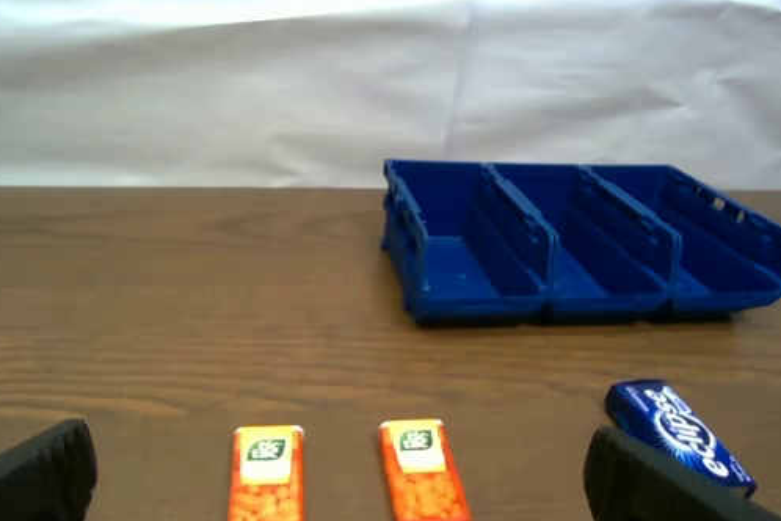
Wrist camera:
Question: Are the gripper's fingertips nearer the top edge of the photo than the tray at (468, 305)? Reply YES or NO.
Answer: NO.

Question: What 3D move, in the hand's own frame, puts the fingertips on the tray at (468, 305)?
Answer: Right 8.6 centimetres, then down 11.8 centimetres, then forward 26.0 centimetres.

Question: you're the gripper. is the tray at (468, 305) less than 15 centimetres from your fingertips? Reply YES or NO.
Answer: NO.

